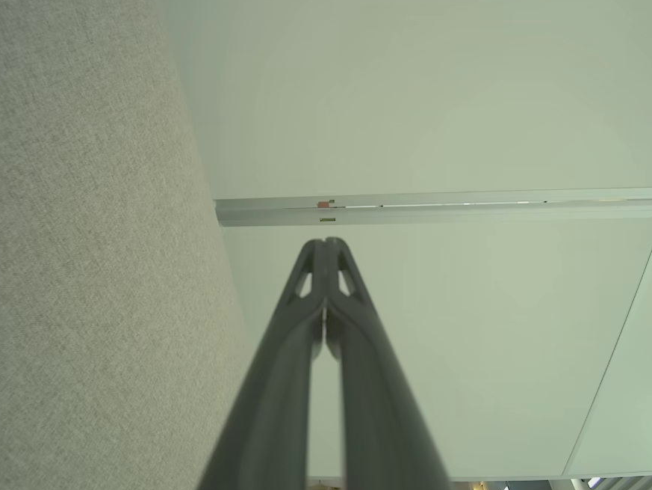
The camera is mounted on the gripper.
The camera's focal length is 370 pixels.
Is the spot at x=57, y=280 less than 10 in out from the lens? yes
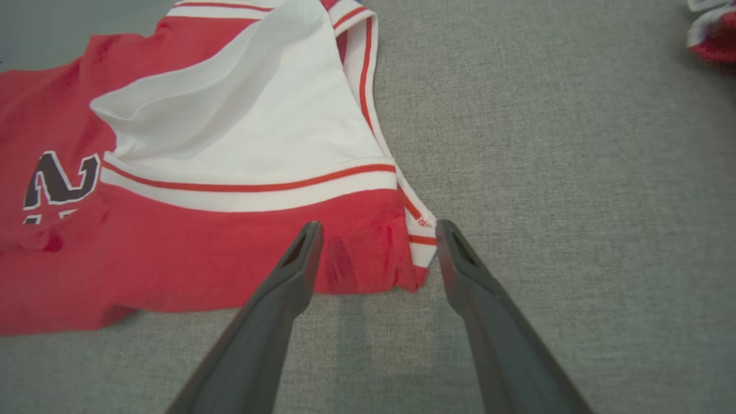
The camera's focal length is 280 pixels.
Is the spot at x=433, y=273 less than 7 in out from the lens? yes
